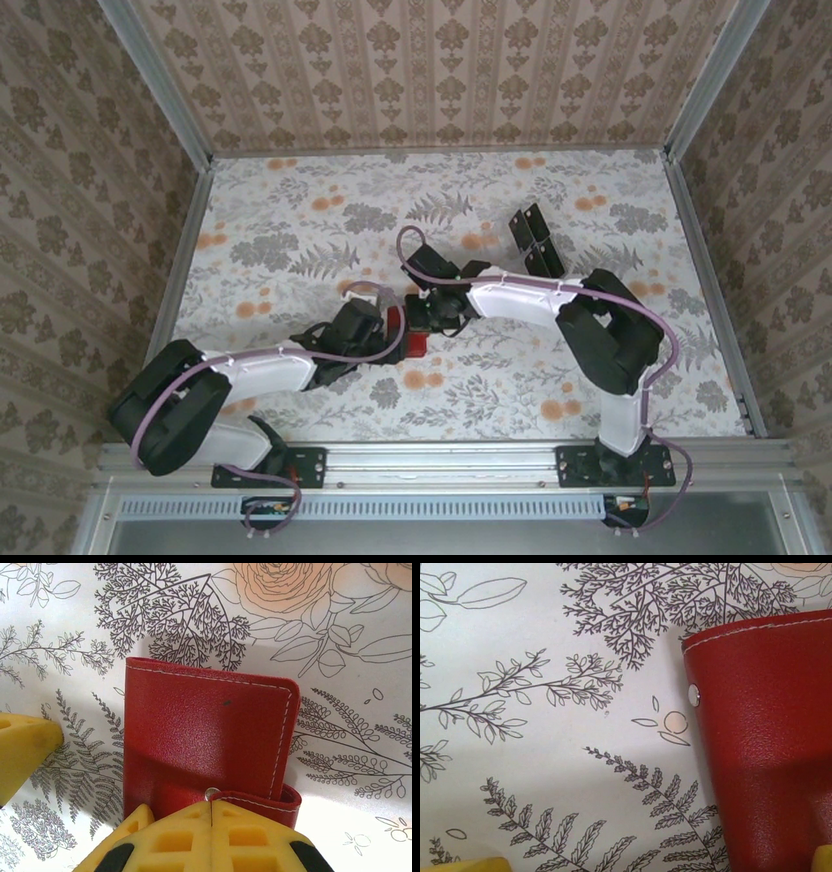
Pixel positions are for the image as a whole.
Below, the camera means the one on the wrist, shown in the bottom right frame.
range to the red card holder at (800, 724): 3.8 inches
the red card holder at (800, 724) left-right relation to gripper: right
